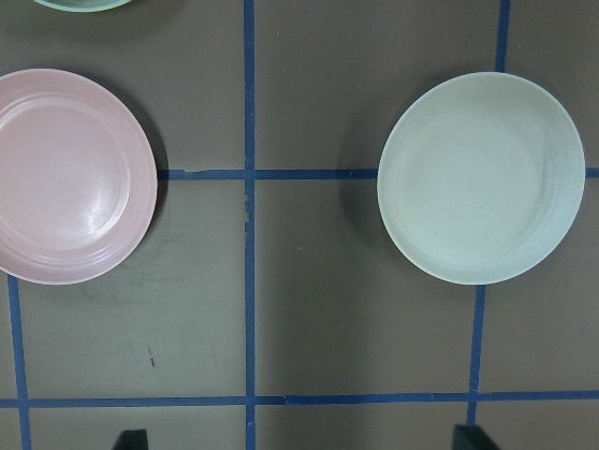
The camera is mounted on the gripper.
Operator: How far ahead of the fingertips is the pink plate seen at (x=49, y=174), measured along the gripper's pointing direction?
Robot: 34.0 centimeters
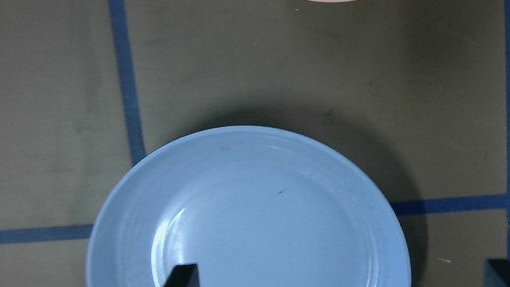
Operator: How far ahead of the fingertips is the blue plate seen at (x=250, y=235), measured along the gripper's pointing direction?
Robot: 13.9 centimeters
